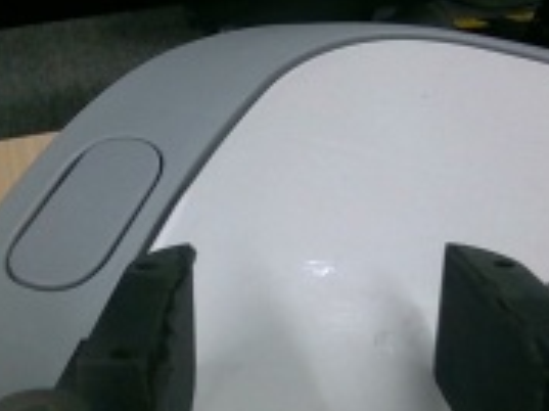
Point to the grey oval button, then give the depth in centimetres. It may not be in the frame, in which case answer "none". (84, 213), 13.2 cm
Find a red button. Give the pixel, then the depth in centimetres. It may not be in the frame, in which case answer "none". none
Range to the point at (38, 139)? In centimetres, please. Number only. 50.0
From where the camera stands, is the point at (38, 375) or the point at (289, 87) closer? point at (38, 375)
